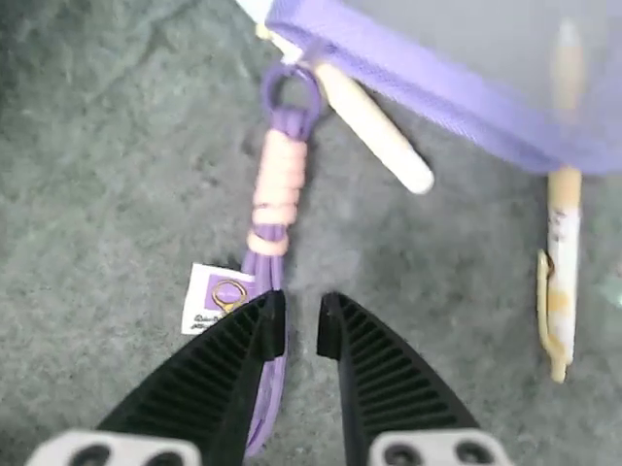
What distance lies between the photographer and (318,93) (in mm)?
168

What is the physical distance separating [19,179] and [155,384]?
0.389 ft

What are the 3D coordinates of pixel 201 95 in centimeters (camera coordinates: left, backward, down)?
(4.4, -16.5, -5.2)

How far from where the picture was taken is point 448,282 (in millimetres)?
188

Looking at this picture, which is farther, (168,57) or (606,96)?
(606,96)

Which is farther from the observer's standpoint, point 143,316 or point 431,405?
point 143,316

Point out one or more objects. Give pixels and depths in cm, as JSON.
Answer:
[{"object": "cream pen", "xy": [374, 131], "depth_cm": 16.4}, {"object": "small tag", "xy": [219, 296], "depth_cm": 17.5}, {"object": "yellow-white pen", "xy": [563, 263], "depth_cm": 18.4}]

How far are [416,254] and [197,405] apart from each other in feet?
0.396

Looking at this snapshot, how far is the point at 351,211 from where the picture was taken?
17.8 cm

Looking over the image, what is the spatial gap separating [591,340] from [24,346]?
24.2 cm

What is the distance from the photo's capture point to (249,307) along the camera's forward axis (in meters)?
0.123

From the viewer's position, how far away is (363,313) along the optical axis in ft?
0.397

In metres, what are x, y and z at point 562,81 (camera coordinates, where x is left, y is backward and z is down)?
(-0.099, -0.180, -0.062)

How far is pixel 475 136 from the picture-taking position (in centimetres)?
17.7

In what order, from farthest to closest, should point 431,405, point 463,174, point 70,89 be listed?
1. point 463,174
2. point 70,89
3. point 431,405

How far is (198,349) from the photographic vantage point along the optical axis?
0.102 meters

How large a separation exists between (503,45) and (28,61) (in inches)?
7.03

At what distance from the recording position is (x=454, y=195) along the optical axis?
182 millimetres
